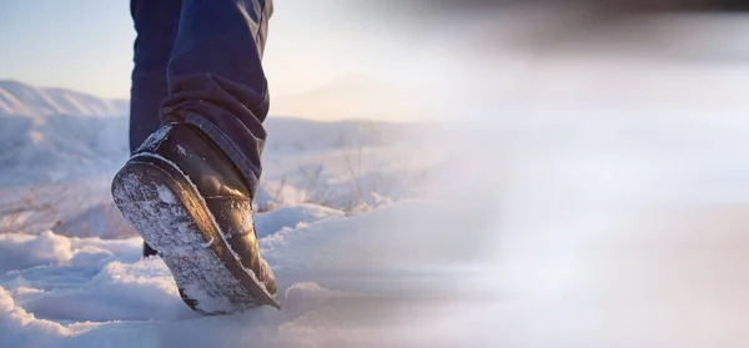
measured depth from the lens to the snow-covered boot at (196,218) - 145.9 centimetres
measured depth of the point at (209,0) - 160.0 centimetres
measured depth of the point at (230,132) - 156.4 centimetres
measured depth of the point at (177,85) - 157.8 centimetres
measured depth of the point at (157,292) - 172.7 centimetres
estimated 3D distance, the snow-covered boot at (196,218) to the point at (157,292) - 31.2 centimetres
